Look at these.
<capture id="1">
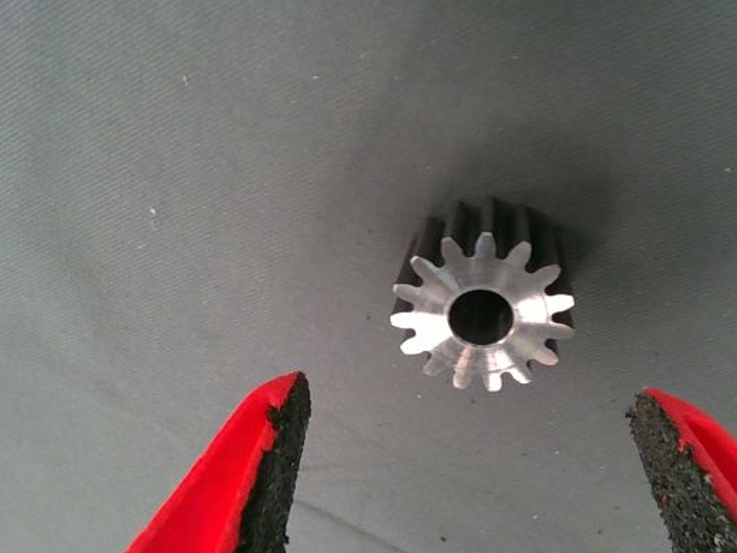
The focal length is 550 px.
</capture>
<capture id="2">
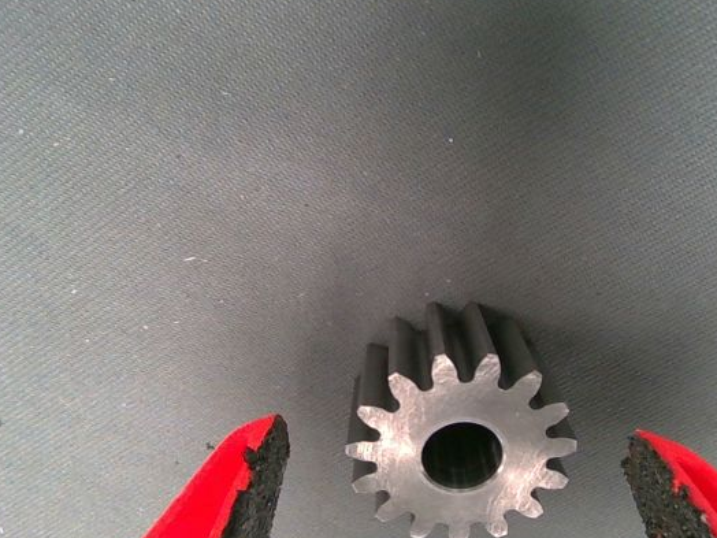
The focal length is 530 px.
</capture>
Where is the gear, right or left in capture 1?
Right.
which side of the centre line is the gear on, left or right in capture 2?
Right.
